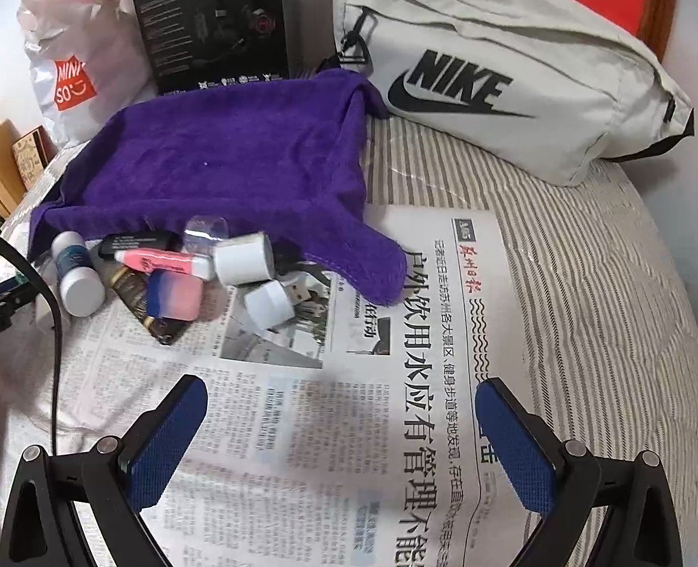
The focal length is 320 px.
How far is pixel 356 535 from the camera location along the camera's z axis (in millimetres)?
115

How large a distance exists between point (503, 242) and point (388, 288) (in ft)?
0.310

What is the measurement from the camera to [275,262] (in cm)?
20.2

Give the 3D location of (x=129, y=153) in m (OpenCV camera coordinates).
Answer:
(-0.260, -0.157, 0.286)

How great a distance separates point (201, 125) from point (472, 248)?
1.035 feet

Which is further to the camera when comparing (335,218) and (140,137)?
(140,137)

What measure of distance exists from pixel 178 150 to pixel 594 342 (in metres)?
0.411

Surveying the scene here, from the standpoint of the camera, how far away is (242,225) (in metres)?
0.188

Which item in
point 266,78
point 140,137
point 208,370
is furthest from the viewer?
point 266,78

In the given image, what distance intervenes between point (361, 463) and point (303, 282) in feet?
0.363

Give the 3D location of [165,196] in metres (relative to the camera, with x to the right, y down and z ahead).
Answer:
(-0.162, -0.078, 0.237)

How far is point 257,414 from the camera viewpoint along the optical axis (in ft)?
0.490

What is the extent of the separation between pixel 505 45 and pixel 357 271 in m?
0.237

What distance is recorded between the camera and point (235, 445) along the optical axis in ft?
0.453

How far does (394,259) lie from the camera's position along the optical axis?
0.174 m

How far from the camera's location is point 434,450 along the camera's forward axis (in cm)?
13.7

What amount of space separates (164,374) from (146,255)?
0.280 ft

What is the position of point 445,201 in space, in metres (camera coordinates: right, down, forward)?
(0.076, -0.065, 0.236)

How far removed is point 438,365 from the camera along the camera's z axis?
163 millimetres

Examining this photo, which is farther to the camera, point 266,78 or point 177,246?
point 266,78

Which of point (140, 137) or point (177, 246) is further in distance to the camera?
point (140, 137)

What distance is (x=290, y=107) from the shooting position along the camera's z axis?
0.982ft

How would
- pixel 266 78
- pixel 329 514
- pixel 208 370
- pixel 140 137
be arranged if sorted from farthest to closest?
pixel 266 78, pixel 140 137, pixel 208 370, pixel 329 514
